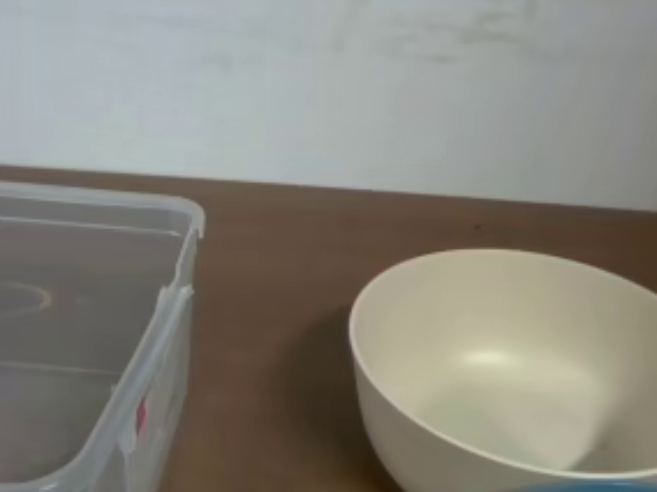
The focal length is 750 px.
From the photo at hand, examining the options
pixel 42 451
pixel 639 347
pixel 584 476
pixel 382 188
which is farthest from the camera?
pixel 382 188

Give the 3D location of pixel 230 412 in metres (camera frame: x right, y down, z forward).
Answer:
(-0.048, 0.082, 0.369)

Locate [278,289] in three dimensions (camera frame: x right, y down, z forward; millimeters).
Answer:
(-31, 28, 476)

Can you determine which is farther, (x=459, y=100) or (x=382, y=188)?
(x=382, y=188)

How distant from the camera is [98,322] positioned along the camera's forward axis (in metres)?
0.373

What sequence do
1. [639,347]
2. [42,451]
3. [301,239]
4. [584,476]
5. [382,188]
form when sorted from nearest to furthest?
[584,476] < [42,451] < [639,347] < [301,239] < [382,188]

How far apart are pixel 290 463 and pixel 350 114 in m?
0.334

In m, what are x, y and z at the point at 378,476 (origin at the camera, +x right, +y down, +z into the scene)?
(0.023, 0.105, 0.336)

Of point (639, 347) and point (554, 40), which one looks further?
point (554, 40)

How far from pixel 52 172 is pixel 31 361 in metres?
0.280

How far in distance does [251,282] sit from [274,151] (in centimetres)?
17.5

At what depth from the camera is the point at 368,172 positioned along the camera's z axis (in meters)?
0.624

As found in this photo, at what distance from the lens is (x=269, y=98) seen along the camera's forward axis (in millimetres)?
601

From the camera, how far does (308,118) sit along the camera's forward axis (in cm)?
60.7

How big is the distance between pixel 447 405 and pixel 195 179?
32.7cm

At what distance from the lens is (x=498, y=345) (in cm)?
40.3

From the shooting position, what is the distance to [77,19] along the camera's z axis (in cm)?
58.0

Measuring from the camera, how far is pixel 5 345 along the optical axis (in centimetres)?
38.3

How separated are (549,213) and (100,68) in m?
0.375

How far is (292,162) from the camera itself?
0.625m

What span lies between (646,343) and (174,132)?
40.7cm

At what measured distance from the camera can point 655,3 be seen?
1.799 feet
